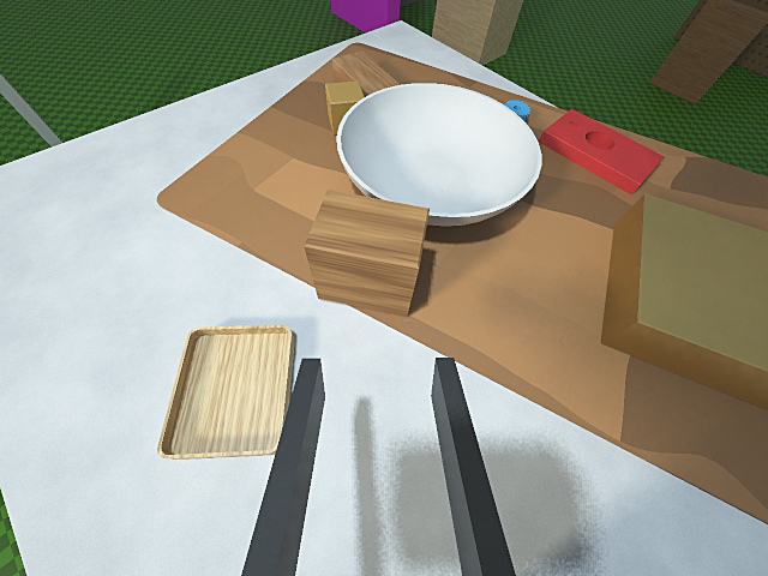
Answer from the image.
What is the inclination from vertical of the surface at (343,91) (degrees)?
90

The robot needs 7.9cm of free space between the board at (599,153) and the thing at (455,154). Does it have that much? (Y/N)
N

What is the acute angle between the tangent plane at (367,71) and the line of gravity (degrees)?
90

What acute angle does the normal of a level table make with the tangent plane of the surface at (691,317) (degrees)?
90

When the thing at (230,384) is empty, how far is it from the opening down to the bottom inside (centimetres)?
0.9

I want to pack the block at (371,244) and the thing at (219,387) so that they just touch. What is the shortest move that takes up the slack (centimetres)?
2.8

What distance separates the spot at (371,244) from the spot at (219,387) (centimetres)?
11.9

